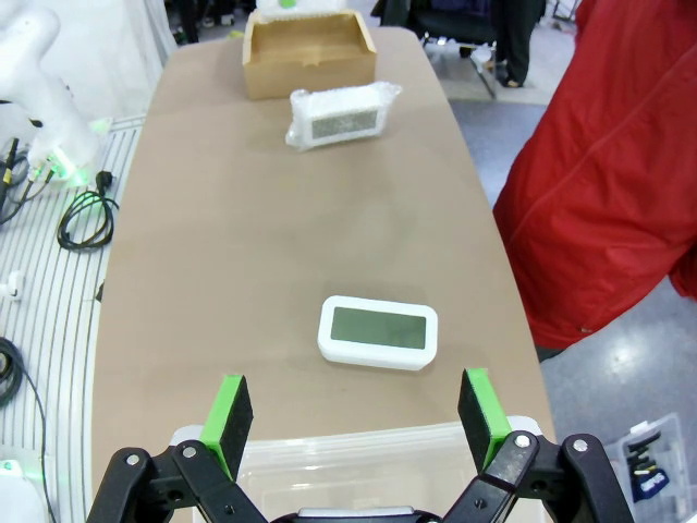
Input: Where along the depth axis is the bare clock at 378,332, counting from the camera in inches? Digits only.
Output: 17.6
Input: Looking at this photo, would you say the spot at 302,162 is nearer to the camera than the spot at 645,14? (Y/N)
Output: N.
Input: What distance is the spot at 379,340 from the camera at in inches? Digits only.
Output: 17.5
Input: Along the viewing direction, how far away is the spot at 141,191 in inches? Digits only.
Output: 23.4
